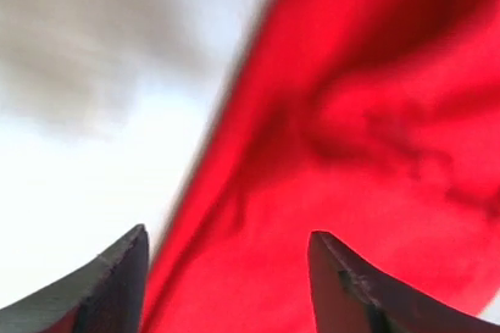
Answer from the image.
how far the red cloth at <429, 105> from gripper fingers
Tell me briefly.
Close to 11.6 centimetres.
